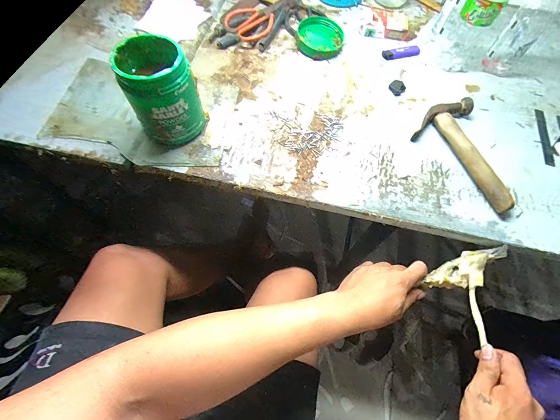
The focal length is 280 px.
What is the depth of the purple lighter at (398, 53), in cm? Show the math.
Endpoints: (382, 56), (420, 50)
True size ≈ 7.8 cm
Size in the image = √((420 − 382)² + (56 − 50)²) = 38 px
Distance = focal length × true size / size in the image = 280 × 7.8 / 38 = 57.5 cm
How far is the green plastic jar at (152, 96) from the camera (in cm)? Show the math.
Endpoints: (132, 35), (187, 143)
True size ≈ 18.1 cm
Size in the image = √((187 − 132)² + (143 − 35)²) = 121 px
Distance = focal length × true size / size in the image = 280 × 18.1 / 121 = 41.9 cm
